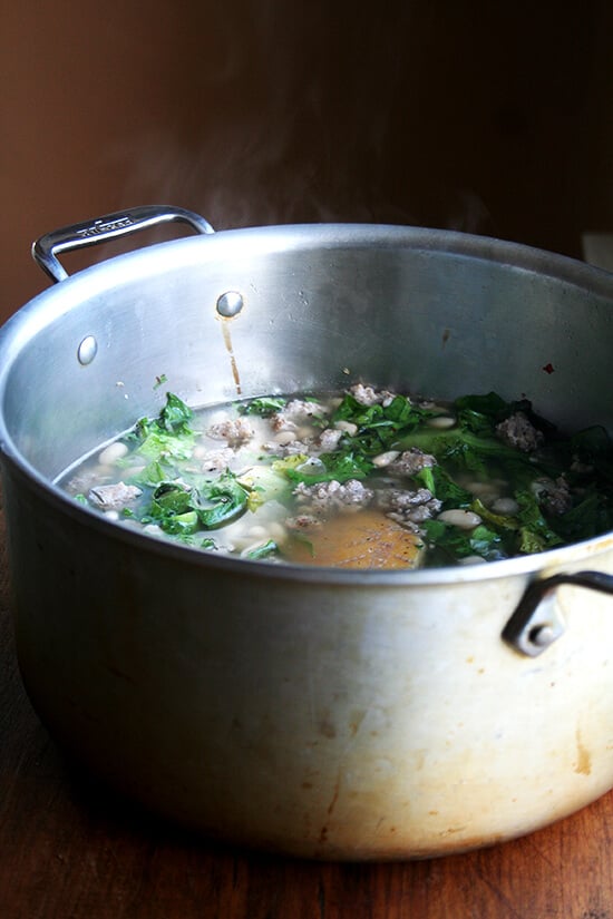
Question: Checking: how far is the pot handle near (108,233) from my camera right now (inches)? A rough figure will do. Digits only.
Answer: 35

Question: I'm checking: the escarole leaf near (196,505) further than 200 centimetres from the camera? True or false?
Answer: False.

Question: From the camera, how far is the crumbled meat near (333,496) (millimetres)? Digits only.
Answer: 914

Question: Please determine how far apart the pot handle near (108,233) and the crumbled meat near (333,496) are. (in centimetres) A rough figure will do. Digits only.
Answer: 17

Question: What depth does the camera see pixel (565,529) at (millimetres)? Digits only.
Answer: 900

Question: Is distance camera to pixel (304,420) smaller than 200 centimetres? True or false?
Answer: True.

